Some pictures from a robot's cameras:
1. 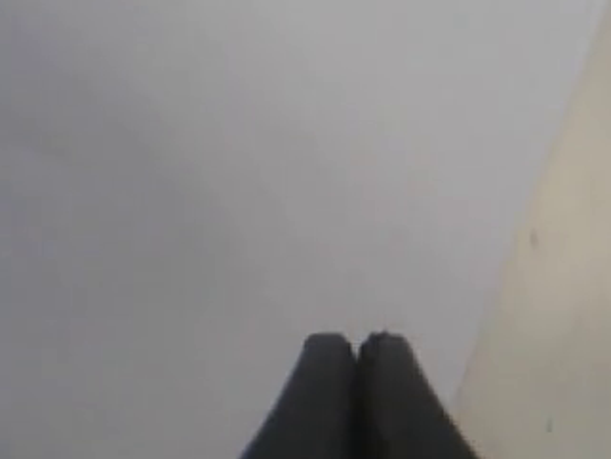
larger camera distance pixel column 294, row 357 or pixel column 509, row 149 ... pixel column 509, row 149
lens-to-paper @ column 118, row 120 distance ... 7 inches
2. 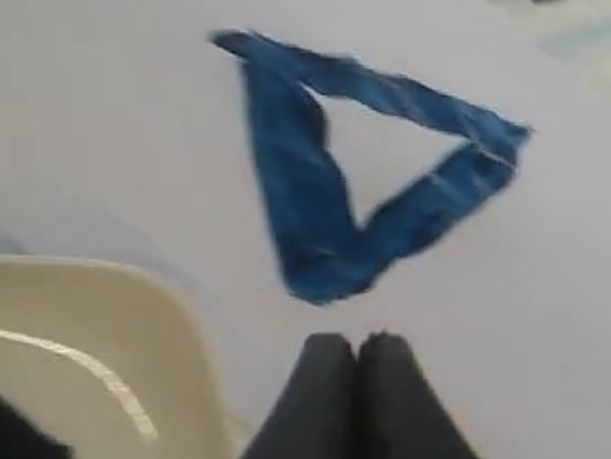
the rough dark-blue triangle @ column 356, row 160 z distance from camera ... 15 inches
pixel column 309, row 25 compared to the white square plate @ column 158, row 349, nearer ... the white square plate @ column 158, row 349
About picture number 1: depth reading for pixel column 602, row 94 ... 10 inches
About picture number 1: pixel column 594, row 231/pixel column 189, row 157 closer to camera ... pixel column 189, row 157
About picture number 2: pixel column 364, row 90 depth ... 15 inches
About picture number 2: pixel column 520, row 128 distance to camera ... 16 inches
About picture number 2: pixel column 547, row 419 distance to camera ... 14 inches
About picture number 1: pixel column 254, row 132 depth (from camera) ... 8 inches
